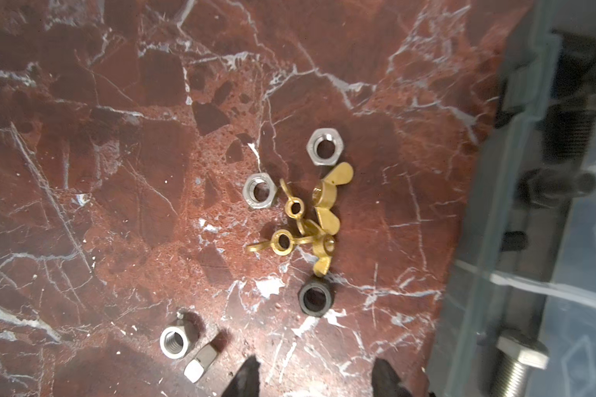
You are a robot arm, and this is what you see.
If the silver screw at pixel (525, 352) tows the large grey hex nut at pixel (323, 134) behind it, which way is the pair heading in the image, left or right? Right
To drag the silver screw at pixel (525, 352) toward the middle of the image, which side of it do you hold, left or right? Left
